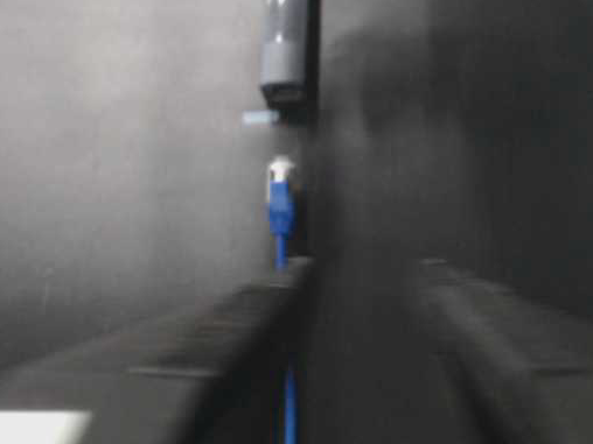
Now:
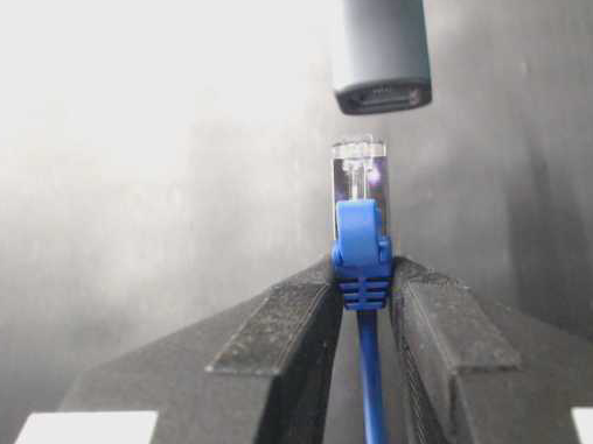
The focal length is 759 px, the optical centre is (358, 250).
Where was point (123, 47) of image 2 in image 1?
out of view
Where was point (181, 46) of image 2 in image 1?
out of view
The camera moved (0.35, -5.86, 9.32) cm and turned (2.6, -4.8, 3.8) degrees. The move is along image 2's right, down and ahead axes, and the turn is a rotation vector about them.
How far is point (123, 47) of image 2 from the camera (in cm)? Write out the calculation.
Match in image 1: out of view, so can't triangulate
Estimated depth ≈ 29.2 cm
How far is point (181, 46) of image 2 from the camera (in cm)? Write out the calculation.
Match in image 1: out of view, so can't triangulate
Estimated depth ≈ 29.1 cm
